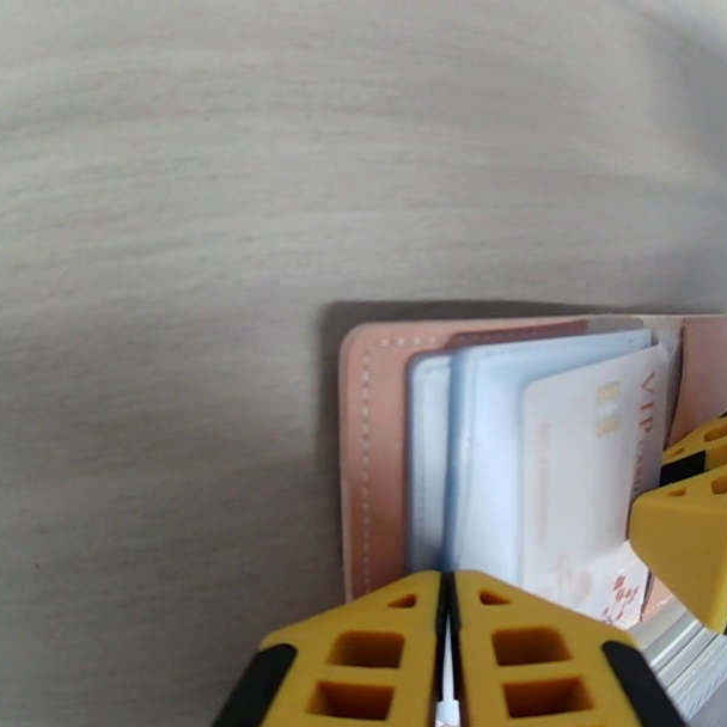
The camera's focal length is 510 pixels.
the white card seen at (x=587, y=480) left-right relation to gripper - Right
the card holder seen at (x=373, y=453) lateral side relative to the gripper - Left
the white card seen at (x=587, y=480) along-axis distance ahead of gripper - 23 millimetres
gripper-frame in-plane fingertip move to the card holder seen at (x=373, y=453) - Left by 12 millimetres and up by 31 millimetres
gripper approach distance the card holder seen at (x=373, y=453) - 7 millimetres
